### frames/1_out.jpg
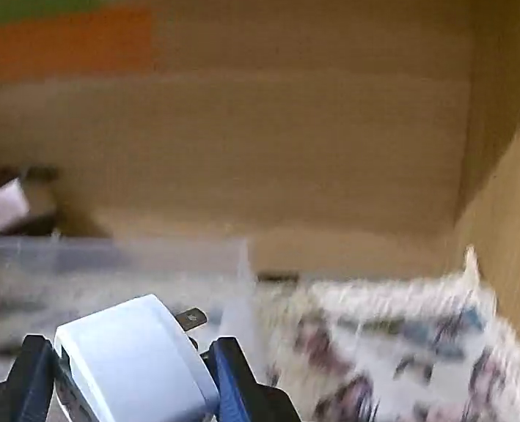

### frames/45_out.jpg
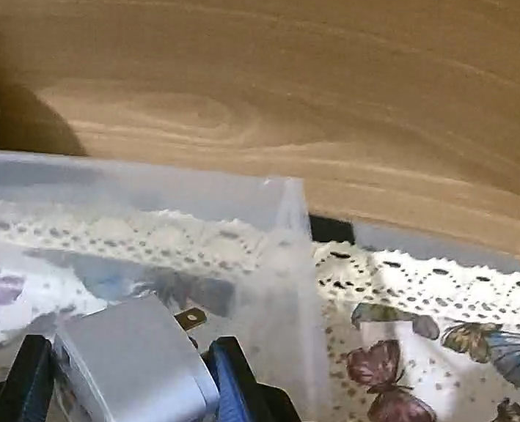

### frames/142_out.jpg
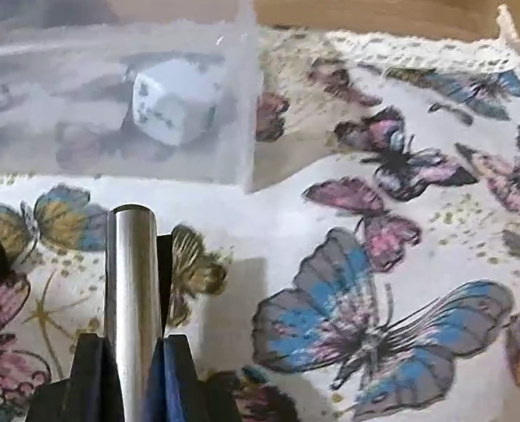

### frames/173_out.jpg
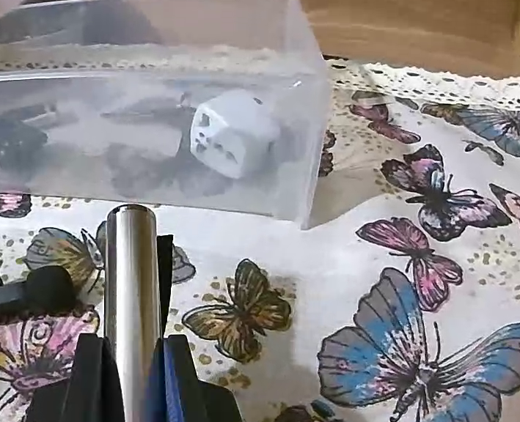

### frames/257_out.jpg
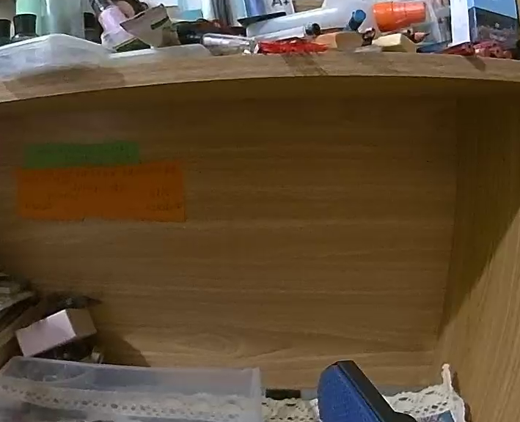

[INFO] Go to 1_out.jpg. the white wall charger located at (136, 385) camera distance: 0.09 metres
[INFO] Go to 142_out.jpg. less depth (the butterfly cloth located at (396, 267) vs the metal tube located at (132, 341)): the metal tube
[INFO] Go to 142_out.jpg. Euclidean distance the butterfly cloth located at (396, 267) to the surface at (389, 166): 0.07 metres
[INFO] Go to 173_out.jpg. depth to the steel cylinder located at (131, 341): 0.11 metres
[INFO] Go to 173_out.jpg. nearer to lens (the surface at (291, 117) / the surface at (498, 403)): the surface at (498, 403)
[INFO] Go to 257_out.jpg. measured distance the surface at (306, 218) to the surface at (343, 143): 0.09 metres
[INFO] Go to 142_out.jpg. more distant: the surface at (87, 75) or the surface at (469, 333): the surface at (87, 75)
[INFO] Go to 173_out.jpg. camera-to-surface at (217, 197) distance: 0.22 metres
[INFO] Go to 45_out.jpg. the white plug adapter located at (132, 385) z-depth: 0.09 metres
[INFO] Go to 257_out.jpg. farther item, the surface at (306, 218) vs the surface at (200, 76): the surface at (306, 218)
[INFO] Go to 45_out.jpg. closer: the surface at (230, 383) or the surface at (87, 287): the surface at (230, 383)
